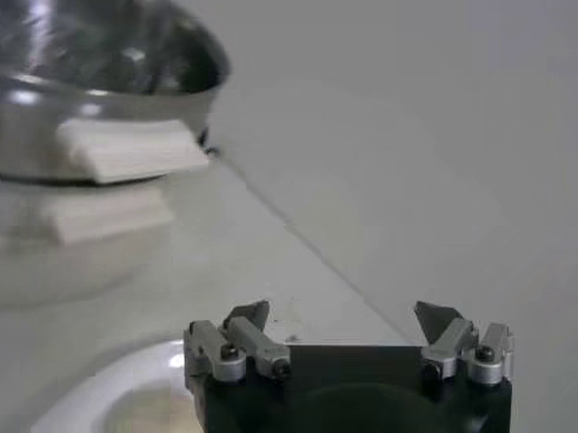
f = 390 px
How far is the spot at pixel 165,30 located from the spot at pixel 418,217?
(A) 36.0 cm
(B) 71.9 cm
Answer: (A)
Tell me the distance between the camera and the spot at pixel 107,360.
(A) 31.4 cm
(B) 50.4 cm
(C) 129.4 cm
(D) 80.7 cm
Answer: (A)
Which one's further back, the spot at pixel 51,172 or the spot at pixel 217,218?
(A) the spot at pixel 51,172
(B) the spot at pixel 217,218
Answer: (B)
What is the depth value of the spot at pixel 418,217?
(A) 50.1 cm
(B) 34.2 cm
(C) 73.2 cm
(D) 23.4 cm
Answer: (A)
Taking 20 cm as the threshold, is the spot at pixel 341,138 beyond it from the camera?
(A) Yes
(B) No
Answer: (A)
So how far is the spot at pixel 341,138 from the spot at pixel 471,182?
(A) 19.3 cm
(B) 12.9 cm
Answer: (A)
Check: the spot at pixel 165,30 nearer than 30 cm to camera?
(A) Yes
(B) No
Answer: (B)
Kindly provide the distance between the spot at pixel 51,172 and the spot at pixel 107,360.
(A) 30.3 cm
(B) 15.1 cm
Answer: (B)
